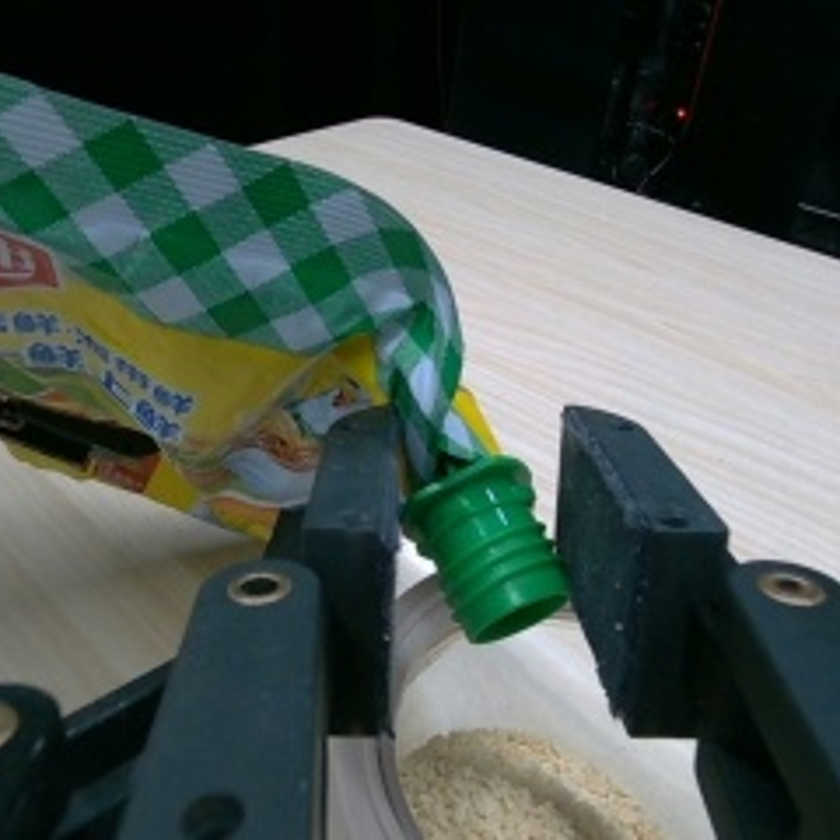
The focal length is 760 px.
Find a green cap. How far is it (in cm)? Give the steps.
Pixel: (470, 523)
Endpoints: (441, 573), (541, 523)
Apparent span = √((541 - 441)² + (573 - 523)²) = 112 px
True span ≈ 1.5 cm
Depth = focal length · true span / apparent span = 760 · 1.5 / 112 = 10.2 cm
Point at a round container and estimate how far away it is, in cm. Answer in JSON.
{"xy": [512, 687], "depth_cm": 23.0}
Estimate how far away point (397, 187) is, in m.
0.56
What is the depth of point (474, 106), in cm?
162.1
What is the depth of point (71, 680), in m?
0.22
